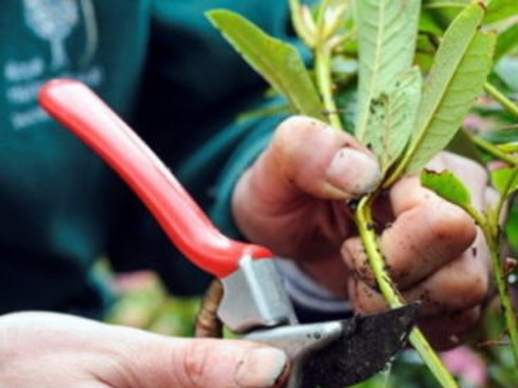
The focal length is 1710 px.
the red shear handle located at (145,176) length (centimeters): 11.0
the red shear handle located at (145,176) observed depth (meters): 0.716
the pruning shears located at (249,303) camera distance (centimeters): 67.2
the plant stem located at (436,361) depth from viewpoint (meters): 0.597
